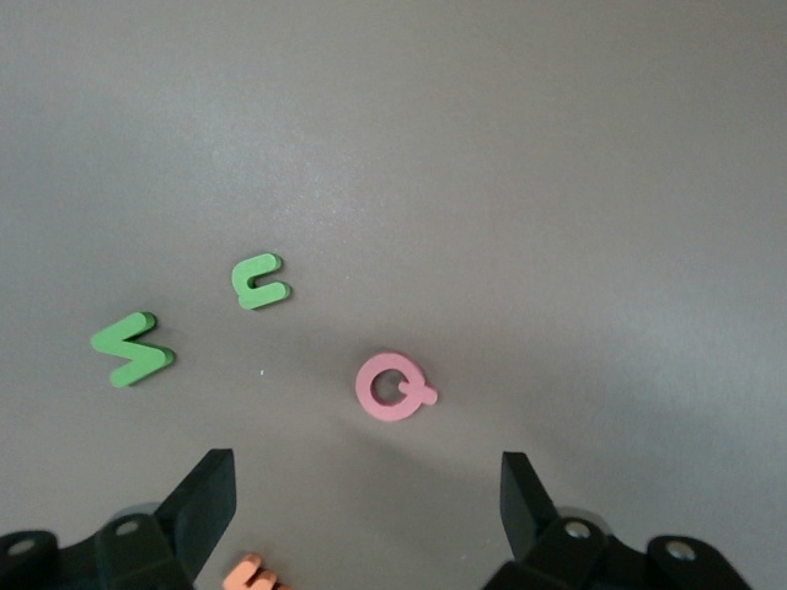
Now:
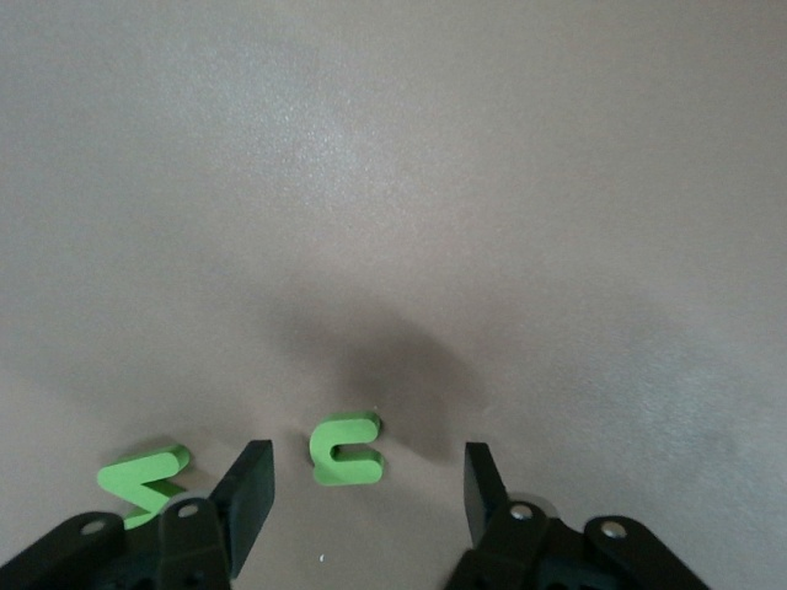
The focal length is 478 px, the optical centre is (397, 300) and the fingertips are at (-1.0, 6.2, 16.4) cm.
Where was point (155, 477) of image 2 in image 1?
[131, 333]
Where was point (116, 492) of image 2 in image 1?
[106, 351]
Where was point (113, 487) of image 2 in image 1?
[104, 347]
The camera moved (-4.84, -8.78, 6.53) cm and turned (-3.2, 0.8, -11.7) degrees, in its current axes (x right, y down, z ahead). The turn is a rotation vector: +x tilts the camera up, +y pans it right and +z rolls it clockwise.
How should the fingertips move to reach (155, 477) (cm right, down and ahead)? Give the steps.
In image 1: (131, 333)
Lens distortion: small
With the camera's turn undone = (131, 333) rotated by (3.2, -0.8, 11.7) degrees = (124, 251)
Shift in y = 251 - 477 = -226 px
Pixels from centre = 251 - 300 = -49 px
Depth = (focal length * move down - pixels from centre * move ahead) / shift = (478 * (-8.78) - (-49) * 6.53) / (-226) = (-4196.84 - (-319.97)) / (-226) = -3876.87 / (-226) = 17.2 cm
Right of the camera ~ -8.8 cm
Down from the camera ~ 6.5 cm
From the fingertips = (right, down, depth) - fingertips = (-8.8, 6.5, 17.2) - (-1.0, 6.2, 16.4) = (-7.8, 0.3, 0.8) cm
Would closing now pinch that exact spot? no
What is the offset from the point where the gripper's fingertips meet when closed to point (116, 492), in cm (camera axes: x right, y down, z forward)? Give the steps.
In image 1: (106, 351)
Lens distortion: small
With the camera's turn undone = (106, 351) rotated by (3.2, -0.8, 11.7) degrees = (95, 264)
Shift in y = 264 - 492 = -228 px
Pixels from centre = 264 - 300 = -36 px
Depth = (focal length * move down - pixels from centre * move ahead) / shift = (478 * (-8.78) - (-36) * 6.53) / (-228) = (-4196.84 - (-235.08)) / (-228) = -3961.76 / (-228) = 17.4 cm
Right of the camera ~ -10.4 cm
Down from the camera ~ 7.1 cm
From the fingertips = (right, down, depth) - fingertips = (-10.4, 7.1, 17.4) - (-1.0, 6.2, 16.4) = (-9.4, 0.9, 1.0) cm
Would closing now pinch that exact spot? no
